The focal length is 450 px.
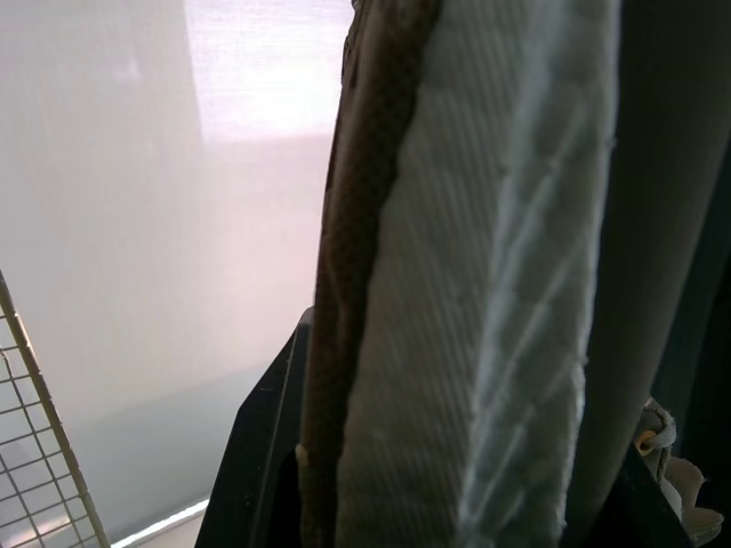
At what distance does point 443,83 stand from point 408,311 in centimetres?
2.5

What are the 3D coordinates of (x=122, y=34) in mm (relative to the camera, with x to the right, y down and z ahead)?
(-348, -334, 629)

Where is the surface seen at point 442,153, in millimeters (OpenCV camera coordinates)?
(8, -13, 50)

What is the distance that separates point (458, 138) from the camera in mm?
49

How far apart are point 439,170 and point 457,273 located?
12mm

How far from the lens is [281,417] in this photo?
67 millimetres

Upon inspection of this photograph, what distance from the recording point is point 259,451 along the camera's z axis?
0.064 meters

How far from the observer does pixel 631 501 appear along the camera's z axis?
0.064 meters

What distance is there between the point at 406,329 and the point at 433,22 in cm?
3.4

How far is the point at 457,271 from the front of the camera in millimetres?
52

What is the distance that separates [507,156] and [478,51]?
0.038 ft

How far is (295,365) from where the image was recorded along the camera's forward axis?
0.243 feet

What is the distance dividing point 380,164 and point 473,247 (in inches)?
0.55

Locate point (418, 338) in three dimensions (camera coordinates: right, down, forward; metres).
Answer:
(0.006, 0.008, 0.054)

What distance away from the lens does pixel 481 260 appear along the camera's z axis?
52 millimetres

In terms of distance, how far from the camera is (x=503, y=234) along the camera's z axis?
52 mm

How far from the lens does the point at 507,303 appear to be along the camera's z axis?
0.054 metres
